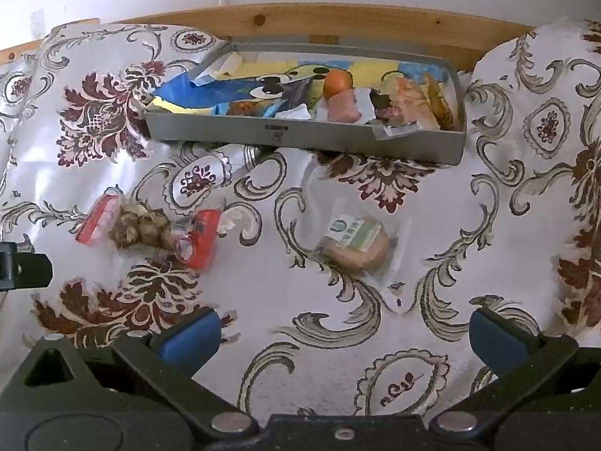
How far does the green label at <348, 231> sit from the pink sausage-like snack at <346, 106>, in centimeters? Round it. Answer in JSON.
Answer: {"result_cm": 15}
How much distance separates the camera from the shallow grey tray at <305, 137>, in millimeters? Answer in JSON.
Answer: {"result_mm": 369}
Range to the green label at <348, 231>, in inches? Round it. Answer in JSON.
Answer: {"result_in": 12}
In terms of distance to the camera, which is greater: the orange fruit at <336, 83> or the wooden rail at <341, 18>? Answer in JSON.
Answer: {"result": "wooden rail"}
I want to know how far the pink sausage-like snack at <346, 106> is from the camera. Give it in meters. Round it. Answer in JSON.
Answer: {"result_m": 0.39}
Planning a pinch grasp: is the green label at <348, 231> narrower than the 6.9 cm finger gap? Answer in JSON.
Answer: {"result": true}
